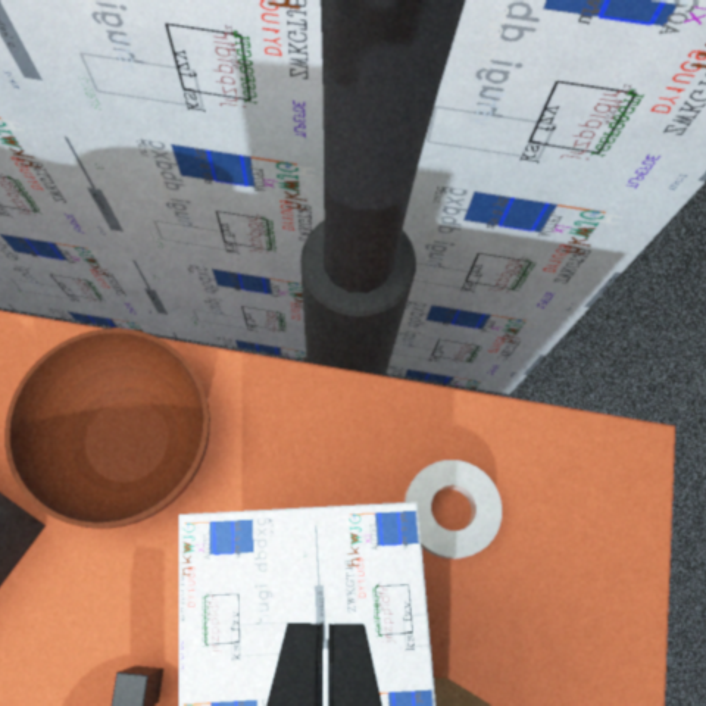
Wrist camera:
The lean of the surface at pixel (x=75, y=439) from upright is 56 degrees.
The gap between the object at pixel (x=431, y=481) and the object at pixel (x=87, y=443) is 0.143 meters.
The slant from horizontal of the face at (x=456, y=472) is 0 degrees.
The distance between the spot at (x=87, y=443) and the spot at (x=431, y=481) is 0.252 meters.
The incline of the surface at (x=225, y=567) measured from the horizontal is 0 degrees.
